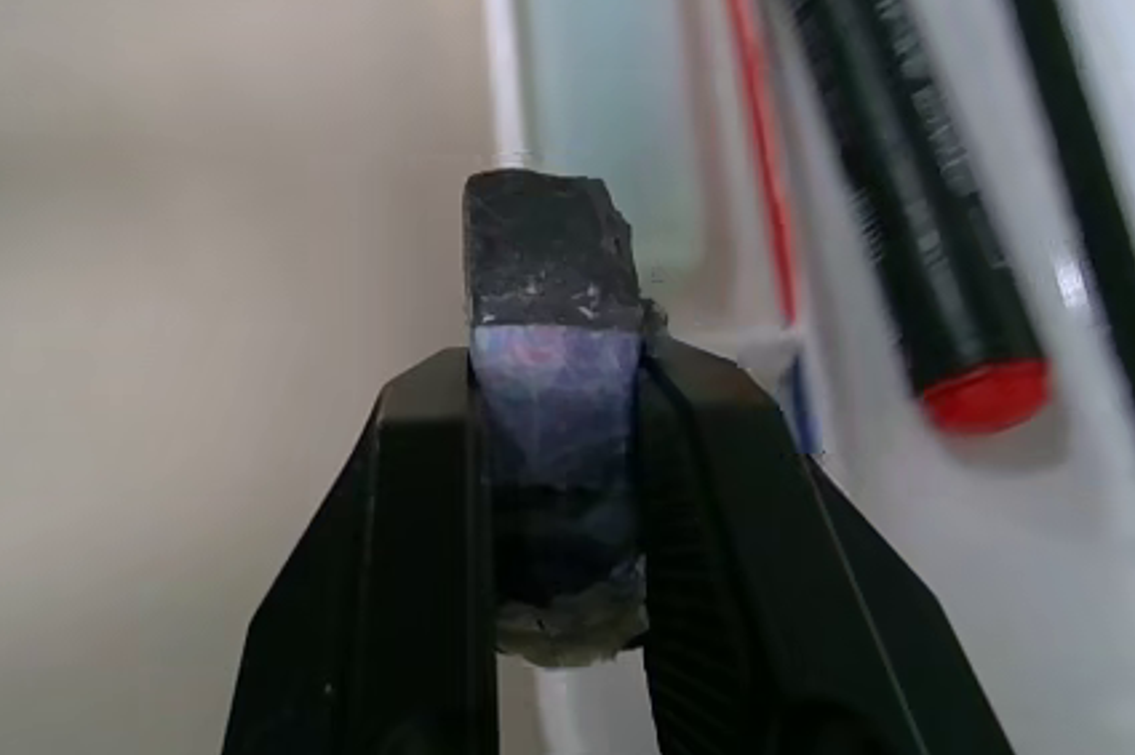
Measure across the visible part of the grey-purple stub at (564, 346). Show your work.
True span ~ 4.7 cm
Opposite edges: (553, 176), (586, 663)
Span in pixels = sqrt((586 - 553)**2 + (663 - 176)**2) = 488 px
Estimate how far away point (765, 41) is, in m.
0.177
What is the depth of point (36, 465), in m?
0.159
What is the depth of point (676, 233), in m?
0.163
